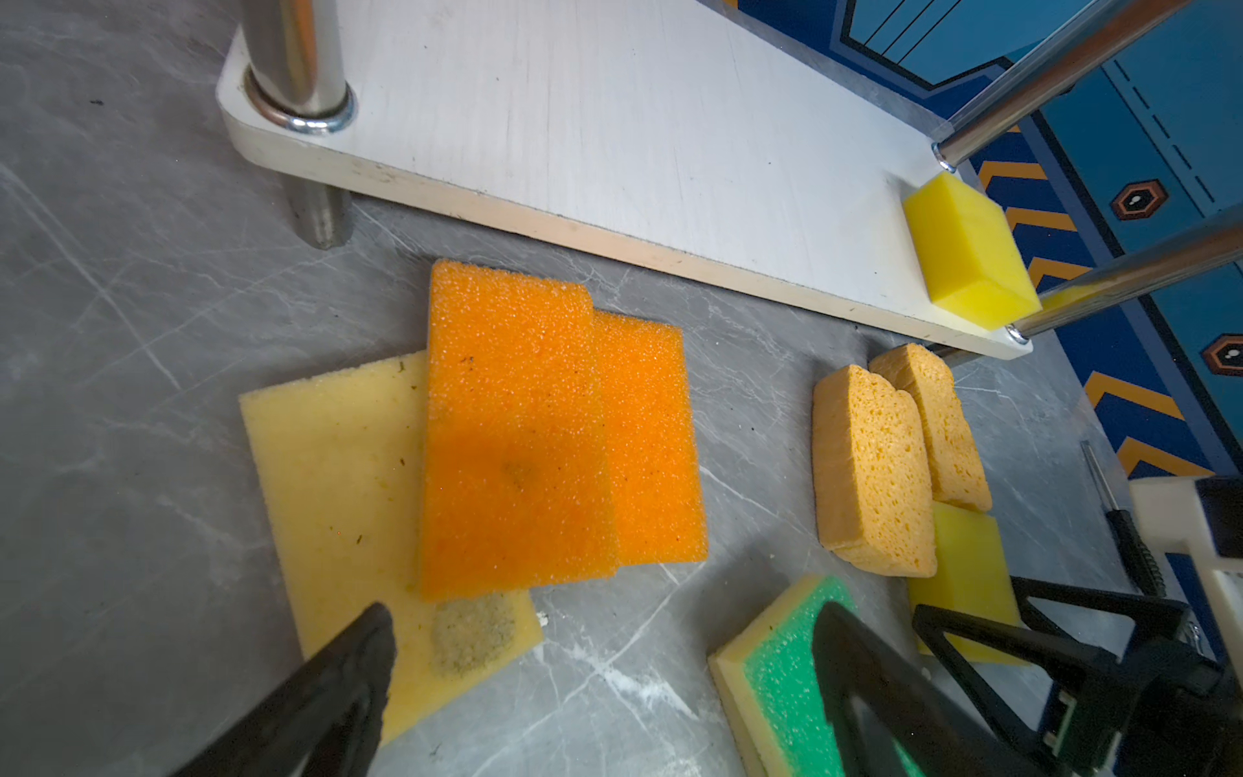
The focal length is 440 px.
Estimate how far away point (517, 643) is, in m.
0.157
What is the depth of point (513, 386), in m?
0.167
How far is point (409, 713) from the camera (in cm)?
13.8
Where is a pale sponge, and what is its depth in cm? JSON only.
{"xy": [337, 484], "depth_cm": 14.9}
